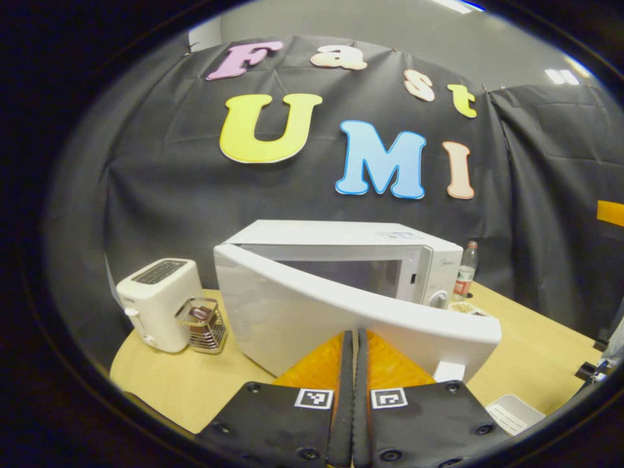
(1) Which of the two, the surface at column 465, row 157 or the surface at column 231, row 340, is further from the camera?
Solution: the surface at column 465, row 157
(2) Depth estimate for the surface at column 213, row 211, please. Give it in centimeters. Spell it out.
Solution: sixty-four centimetres
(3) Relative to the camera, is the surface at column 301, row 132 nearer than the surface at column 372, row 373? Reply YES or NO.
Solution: NO
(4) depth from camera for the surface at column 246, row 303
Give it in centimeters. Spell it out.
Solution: twenty-four centimetres
